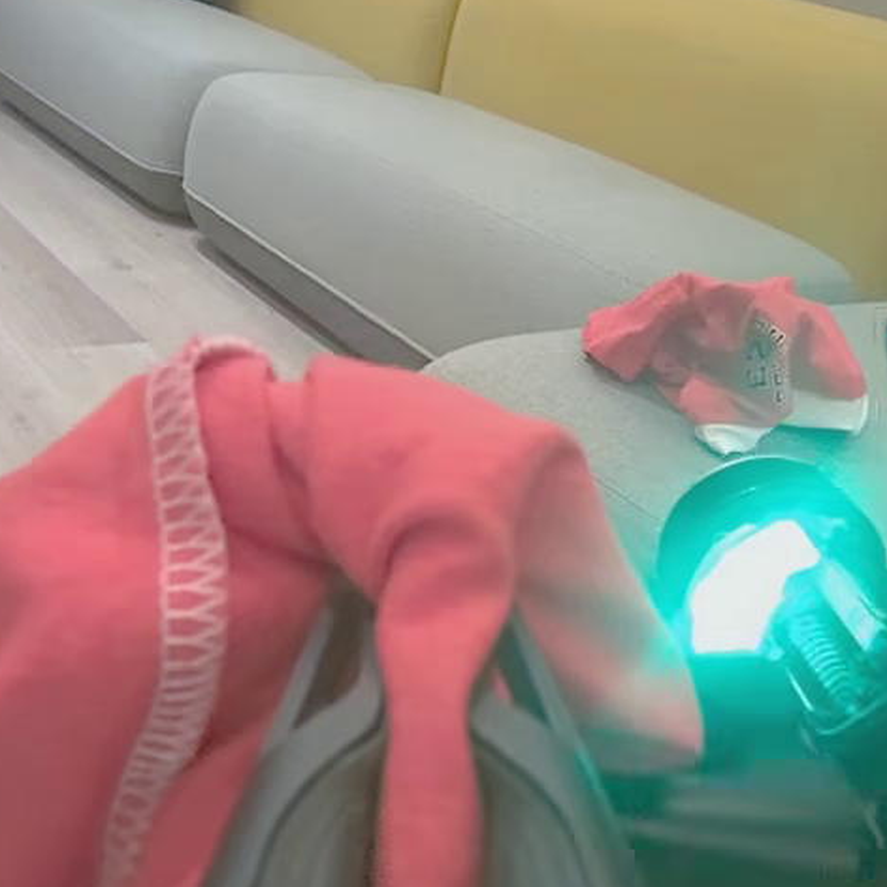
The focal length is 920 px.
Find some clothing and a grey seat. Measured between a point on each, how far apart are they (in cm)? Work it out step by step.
Clothing: pixel (733, 345), depth ≈ 64.6 cm
Grey seat: pixel (106, 53), depth ≈ 203.1 cm
Gap across the image ≈ 127.0 cm
Depth gap = 203.1 - 64.6 = 138.5 cm
Total distance = √(gap across the image² + depth gap²) = √(127.0² + 138.5²) = 187.9 cm
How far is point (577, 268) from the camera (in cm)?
115.6
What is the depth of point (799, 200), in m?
1.58
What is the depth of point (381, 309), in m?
1.44
